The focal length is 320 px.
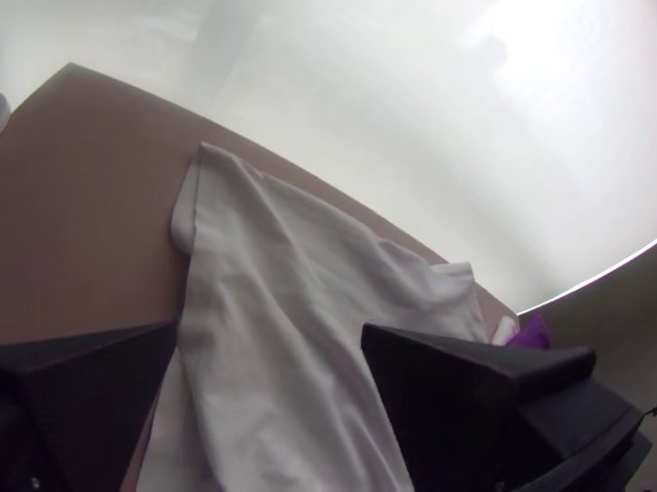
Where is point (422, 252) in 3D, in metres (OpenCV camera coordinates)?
(0.182, 0.012, 0.590)

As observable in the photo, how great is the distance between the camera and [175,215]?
0.309 m

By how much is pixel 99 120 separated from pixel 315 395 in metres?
0.422

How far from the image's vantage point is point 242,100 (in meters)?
0.498

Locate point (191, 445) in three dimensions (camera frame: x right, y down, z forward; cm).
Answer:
(-11.3, 17.9, 21.9)

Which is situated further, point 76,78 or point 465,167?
point 465,167

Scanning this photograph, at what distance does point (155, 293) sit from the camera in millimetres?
261

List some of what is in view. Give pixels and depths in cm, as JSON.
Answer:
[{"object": "shirt", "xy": [290, 302], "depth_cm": 34.1}]

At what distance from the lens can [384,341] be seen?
9.6 centimetres

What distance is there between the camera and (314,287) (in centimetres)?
36.9

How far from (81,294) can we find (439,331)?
0.527 m

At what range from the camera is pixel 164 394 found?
22.6 cm

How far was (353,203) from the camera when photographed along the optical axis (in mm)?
517

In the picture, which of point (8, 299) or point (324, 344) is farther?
point (324, 344)

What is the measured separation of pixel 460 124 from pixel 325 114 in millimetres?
259

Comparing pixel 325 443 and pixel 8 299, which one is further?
pixel 325 443

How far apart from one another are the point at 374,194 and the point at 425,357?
61.7 cm

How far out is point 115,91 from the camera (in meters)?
0.323
